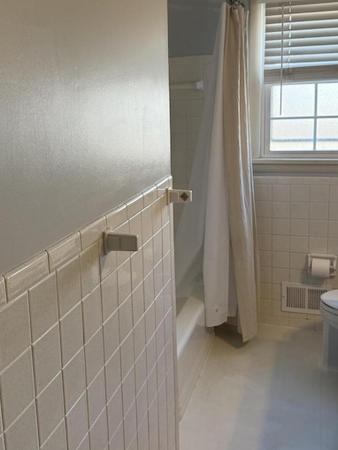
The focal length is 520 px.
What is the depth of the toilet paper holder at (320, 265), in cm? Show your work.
Endpoints: (307, 266), (336, 266)
True span ≈ 17.3 cm
Span in pixels = 336 - 307 = 29 px
Depth = focal length * true span / span in pixels = 520 * 17.3 / 29 = 310.2 cm
